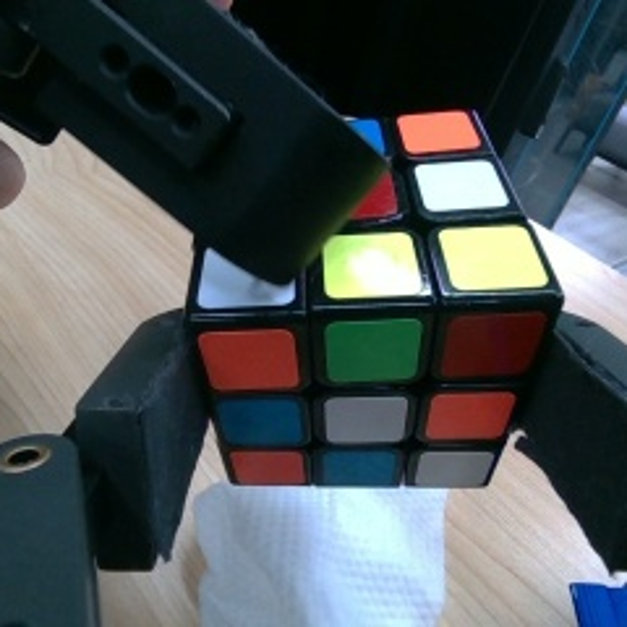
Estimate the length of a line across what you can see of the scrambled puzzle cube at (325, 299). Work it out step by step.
Real size ≈ 5.2 cm
Opposite edges: (189, 299), (560, 299)
Size in pixels = 560 − 189 = 371 px
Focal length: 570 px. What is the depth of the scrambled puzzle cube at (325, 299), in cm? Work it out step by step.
Depth = focal length × real size ÷ size in pixels = 570 × 5.2 ÷ 371 = 8.0 cm
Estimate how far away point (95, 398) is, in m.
0.068
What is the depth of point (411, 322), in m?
0.081
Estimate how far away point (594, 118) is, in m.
1.779
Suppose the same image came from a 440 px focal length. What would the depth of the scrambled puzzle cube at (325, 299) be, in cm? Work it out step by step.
Depth = focal length × real size ÷ size in pixels = 440 × 5.2 ÷ 371 = 6.2 cm
